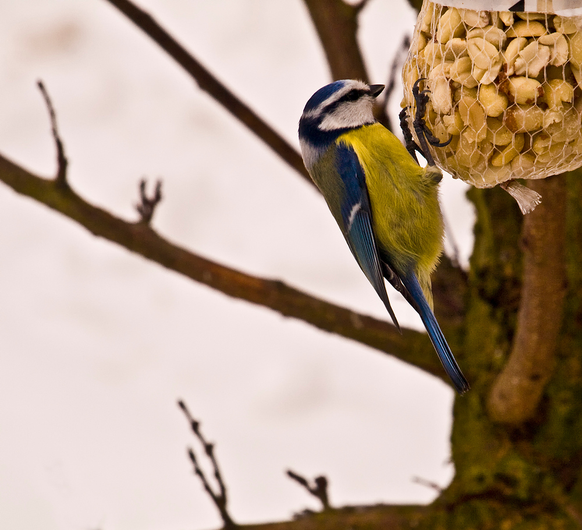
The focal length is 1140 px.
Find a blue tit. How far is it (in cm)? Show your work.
Position in the image: (378, 201)
Edge pixels: (325, 87), (464, 389)
Size in the image = √((464 - 325)² + (389 - 87)²) = 332 px
Real size ≈ 11.9 cm
Distance from the camera = focal length × real size / size in the image = 1140 × 11.9 / 332 = 40.9 cm
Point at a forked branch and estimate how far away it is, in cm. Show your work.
Position in the image: (199, 471)
Edge pixels: (180, 400), (229, 527)
Size in the image = √((229 - 180)² + (527 - 400)²) = 136 px
Real size ≈ 5.0 cm
Distance from the camera = focal length × real size / size in the image = 1140 × 5.0 / 136 = 41.9 cm
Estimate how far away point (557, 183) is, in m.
0.375
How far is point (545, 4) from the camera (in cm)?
31.7
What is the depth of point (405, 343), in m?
0.456
